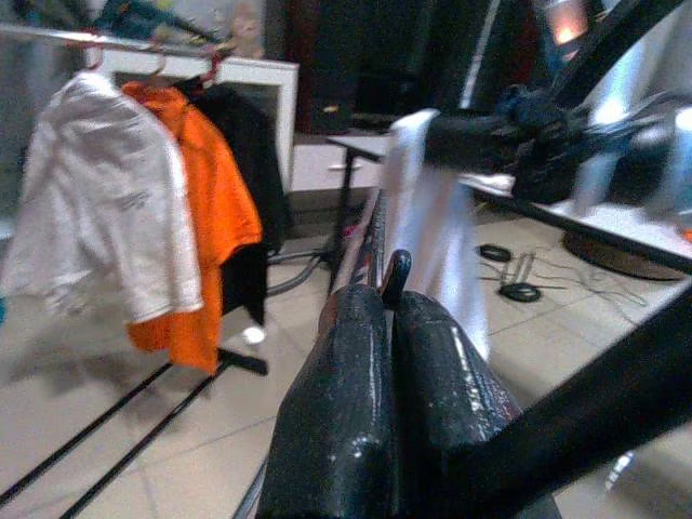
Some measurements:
Which one is less deep in the scene, the surface at column 465, row 149 or the surface at column 220, row 212?
Answer: the surface at column 465, row 149
Which one is less deep in the scene, the surface at column 435, row 211 or the surface at column 218, row 249?
Answer: the surface at column 435, row 211
Which one is less deep in the scene, the surface at column 580, row 202 or the surface at column 494, row 423?
Answer: the surface at column 494, row 423
How much distance separates the camera from the surface at column 87, row 262?
Answer: roughly 32.7 in
Any idea how far the surface at column 218, row 249 is from the surface at column 220, row 212?
Answer: roughly 3.1 in
